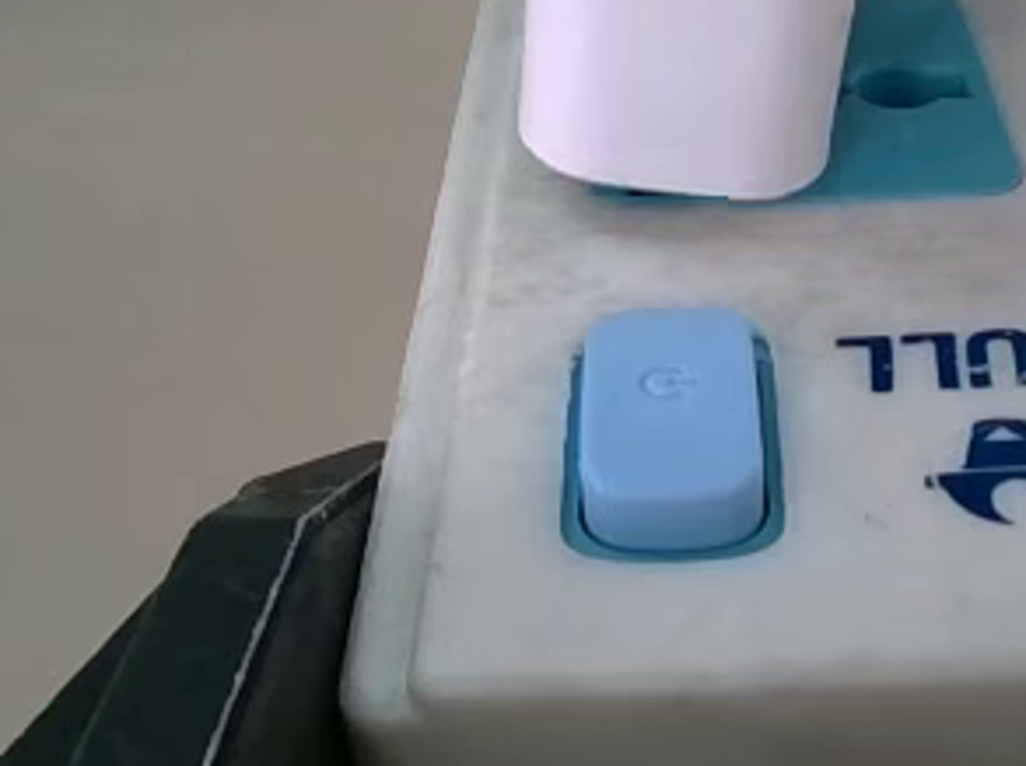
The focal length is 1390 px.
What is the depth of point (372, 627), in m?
0.074
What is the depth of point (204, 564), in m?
0.075
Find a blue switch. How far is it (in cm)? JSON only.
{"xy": [670, 431], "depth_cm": 8.1}
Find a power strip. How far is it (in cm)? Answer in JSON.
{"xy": [1020, 610], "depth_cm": 7.4}
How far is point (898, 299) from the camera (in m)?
0.094
